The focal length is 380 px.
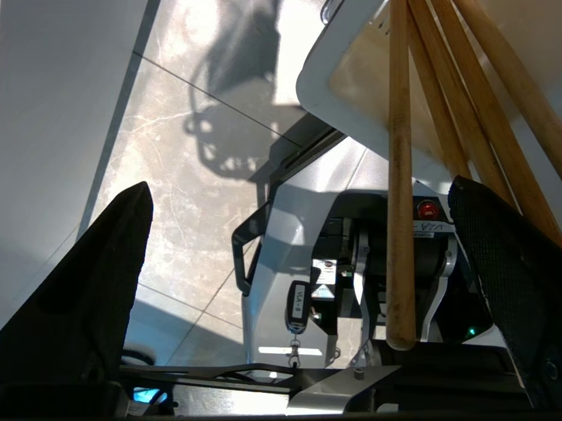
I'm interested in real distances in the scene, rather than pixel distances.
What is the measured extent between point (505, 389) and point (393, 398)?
0.369 ft

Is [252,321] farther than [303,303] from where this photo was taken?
Yes

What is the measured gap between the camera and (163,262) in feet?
3.350

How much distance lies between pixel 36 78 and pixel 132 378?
0.320 meters

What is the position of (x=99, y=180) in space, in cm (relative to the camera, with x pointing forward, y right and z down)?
(87.0, -42.4, -7.0)

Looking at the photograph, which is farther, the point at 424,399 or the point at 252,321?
the point at 252,321

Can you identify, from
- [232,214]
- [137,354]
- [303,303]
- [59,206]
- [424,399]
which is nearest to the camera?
[424,399]

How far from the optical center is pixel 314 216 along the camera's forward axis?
588 mm

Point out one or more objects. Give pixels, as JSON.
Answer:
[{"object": "utensil cup", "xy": [332, 110]}]

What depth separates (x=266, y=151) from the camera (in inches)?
31.78

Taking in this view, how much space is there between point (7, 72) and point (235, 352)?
3.333ft

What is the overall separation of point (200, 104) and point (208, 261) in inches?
16.13

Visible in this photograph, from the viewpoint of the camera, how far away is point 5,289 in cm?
58.9

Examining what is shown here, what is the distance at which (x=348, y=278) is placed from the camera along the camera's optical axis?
0.734 m

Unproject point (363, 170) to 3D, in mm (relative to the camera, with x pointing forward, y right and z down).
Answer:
(553, 117, -58)

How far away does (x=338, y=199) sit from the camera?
0.582m

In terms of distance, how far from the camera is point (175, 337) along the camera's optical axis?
1178 millimetres

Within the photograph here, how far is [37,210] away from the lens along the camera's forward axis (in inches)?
22.36
